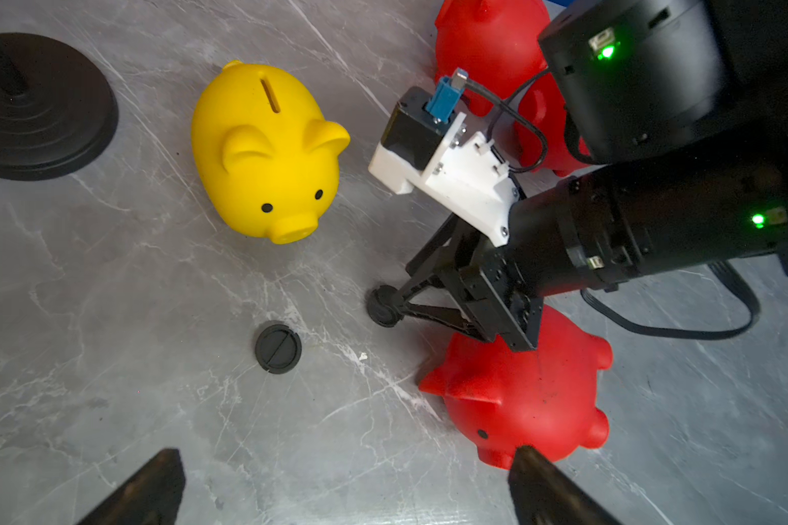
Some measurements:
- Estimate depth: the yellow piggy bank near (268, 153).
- Depth: 201 millimetres.
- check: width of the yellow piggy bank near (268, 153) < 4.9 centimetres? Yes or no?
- no
